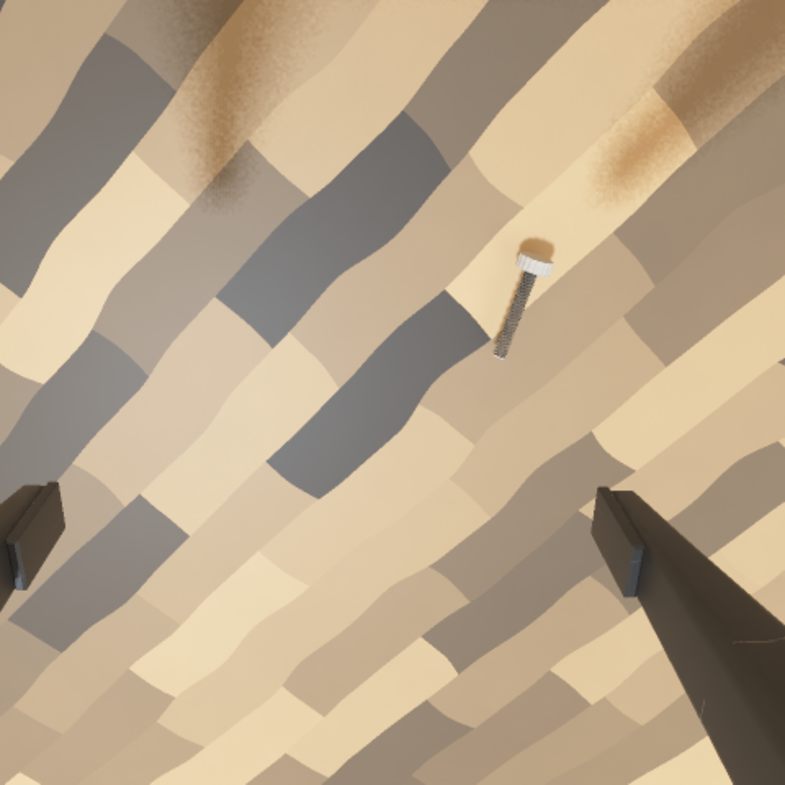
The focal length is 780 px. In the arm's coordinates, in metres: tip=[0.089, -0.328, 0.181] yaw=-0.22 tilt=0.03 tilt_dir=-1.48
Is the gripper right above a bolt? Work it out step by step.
Bolt: pixel (520, 298)
Going straight down, the gripper lands at: (333, 325)
Offset right in the image ~ 0.052 m
Offset up in the image ~ 0.011 m
Image right, in the arm's axes = (cos(yaw), sin(yaw)) = (cos(-0.22), sin(-0.22)) = (0.976, -0.218)
Image up, in the arm's axes = (-sin(yaw), cos(yaw)) = (0.218, 0.976)
Move = offset right * image right + offset up * image up = 0.052 * (0.976, -0.218) + 0.011 * (0.218, 0.976) = (0.053, -0.001) m
New position = tip + move = (0.089, -0.328) + (0.053, -0.001) = (0.142, -0.329) m
Distance to move = sqrt(0.053**2 + (-0.001)**2) = 0.053 m
Lined up (within 0.02 m)? 0.053 >= 0.02, so no
